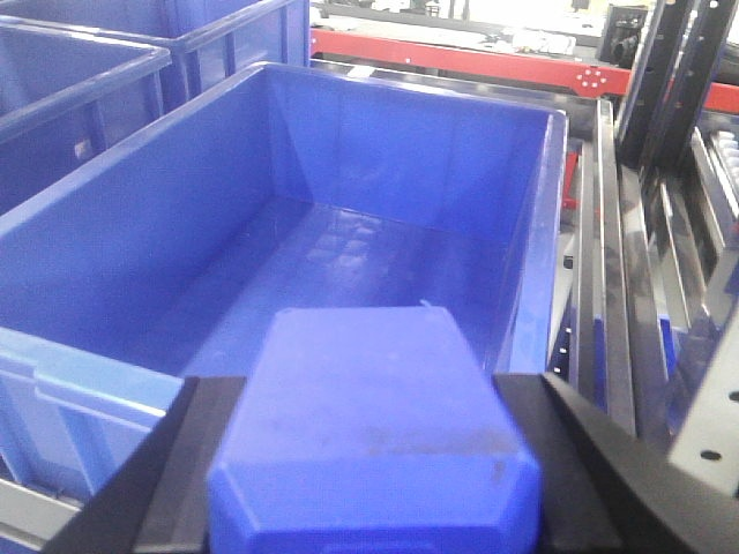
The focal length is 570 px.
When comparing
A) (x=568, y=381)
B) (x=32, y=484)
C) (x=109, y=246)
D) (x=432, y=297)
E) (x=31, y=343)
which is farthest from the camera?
(x=432, y=297)

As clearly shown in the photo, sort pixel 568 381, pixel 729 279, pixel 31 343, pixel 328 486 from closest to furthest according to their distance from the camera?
pixel 328 486 < pixel 31 343 < pixel 729 279 < pixel 568 381

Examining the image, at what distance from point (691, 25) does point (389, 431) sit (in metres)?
0.915

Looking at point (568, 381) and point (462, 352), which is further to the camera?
point (568, 381)

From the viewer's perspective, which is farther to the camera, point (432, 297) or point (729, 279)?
point (432, 297)

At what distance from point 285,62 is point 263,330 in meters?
0.607

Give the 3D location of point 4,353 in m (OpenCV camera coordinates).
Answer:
(-0.181, 0.048, 0.285)

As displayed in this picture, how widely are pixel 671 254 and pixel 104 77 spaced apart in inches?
26.80

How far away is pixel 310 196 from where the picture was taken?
0.722 m

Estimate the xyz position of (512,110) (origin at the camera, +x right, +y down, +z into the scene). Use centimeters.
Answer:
(14.8, -15.2, 59.3)

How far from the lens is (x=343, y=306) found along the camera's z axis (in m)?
0.578

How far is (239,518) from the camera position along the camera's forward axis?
6.3cm

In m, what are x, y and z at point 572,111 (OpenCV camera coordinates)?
(0.361, -0.260, 1.024)

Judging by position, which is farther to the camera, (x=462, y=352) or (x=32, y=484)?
(x=32, y=484)

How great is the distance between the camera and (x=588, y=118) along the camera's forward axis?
1.020 m

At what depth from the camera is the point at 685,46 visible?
80.8cm

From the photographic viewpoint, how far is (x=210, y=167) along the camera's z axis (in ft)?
1.896

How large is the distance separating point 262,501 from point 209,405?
3.8cm

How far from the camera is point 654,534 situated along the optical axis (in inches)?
2.63

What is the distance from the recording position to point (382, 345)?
0.101 meters

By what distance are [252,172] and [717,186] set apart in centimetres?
61.9

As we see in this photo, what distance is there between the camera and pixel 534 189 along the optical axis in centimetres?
48.2

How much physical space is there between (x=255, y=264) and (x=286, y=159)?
0.155 meters
